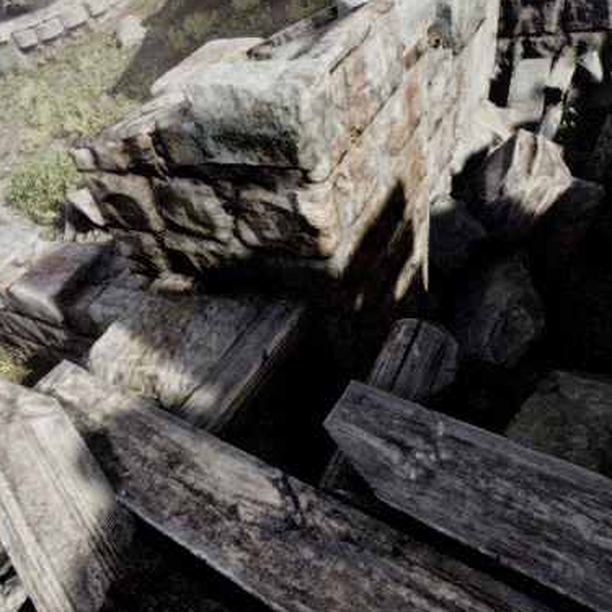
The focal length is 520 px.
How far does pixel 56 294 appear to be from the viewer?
4568mm

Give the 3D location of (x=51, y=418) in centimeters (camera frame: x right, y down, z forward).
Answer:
(-95, 42, 182)

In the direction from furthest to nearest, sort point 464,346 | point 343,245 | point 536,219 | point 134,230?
point 536,219 > point 464,346 > point 134,230 > point 343,245

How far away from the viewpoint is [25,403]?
1830 millimetres

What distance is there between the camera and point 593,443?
3273 mm

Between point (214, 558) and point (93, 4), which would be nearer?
point (214, 558)

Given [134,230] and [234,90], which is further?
[134,230]

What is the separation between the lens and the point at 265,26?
31.5 feet

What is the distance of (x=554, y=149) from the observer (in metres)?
4.88

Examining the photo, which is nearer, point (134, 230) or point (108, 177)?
point (108, 177)

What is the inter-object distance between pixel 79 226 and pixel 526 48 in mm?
5887

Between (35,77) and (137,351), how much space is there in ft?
38.9

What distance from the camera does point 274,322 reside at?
7.52 ft

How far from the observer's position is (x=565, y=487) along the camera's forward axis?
1535 millimetres

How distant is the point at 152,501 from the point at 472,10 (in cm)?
436

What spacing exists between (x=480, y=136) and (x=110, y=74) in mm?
7981

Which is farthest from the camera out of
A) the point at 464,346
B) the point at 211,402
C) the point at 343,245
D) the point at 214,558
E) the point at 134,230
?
the point at 464,346

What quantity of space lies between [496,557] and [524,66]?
552cm

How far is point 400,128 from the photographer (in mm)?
2642

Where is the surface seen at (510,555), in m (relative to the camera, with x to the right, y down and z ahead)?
(0.53, 0.66, 1.41)

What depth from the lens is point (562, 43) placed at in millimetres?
5572

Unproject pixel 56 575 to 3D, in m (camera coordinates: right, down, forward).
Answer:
(-0.78, 0.84, 1.50)

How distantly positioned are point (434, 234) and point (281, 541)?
3652mm
